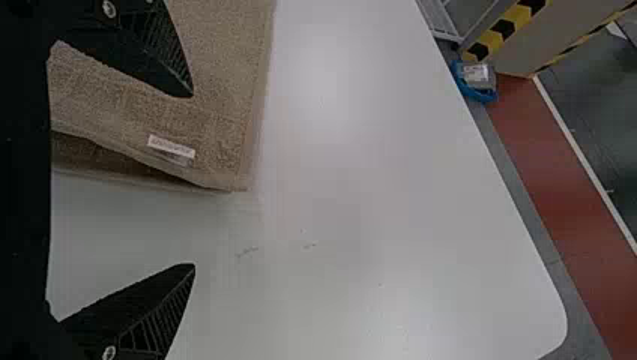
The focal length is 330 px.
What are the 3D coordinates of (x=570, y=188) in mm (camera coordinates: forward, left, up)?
(2118, -1617, -63)

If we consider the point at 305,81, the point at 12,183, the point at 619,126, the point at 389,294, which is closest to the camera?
the point at 12,183

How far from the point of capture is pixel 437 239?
1.013 feet

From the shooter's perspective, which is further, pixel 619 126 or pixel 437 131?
pixel 619 126

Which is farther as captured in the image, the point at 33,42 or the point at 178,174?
the point at 178,174

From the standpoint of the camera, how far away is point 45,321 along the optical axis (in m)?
0.10

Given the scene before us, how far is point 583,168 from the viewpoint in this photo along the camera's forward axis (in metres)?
2.33

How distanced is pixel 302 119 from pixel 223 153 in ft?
0.28

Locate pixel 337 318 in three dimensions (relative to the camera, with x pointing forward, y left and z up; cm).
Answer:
(23.3, -1.0, -10.1)

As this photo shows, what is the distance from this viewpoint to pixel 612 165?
2.60 meters

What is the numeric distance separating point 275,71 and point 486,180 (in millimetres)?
268

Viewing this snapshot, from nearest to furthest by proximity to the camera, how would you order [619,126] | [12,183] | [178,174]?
[12,183] → [178,174] → [619,126]

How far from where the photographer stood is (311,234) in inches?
9.99

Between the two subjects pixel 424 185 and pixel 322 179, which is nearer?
pixel 322 179

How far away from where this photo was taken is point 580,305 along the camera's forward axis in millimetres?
1640

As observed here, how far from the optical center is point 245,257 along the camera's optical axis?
0.736ft

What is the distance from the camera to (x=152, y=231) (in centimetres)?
20.6

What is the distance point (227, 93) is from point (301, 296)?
174 millimetres

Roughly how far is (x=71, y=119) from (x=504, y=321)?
38.0 centimetres

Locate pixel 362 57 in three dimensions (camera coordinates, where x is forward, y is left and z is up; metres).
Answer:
(0.381, -0.046, 0.142)

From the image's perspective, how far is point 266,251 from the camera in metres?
0.23

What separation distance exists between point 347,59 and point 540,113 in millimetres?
2611

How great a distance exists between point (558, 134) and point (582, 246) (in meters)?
0.92
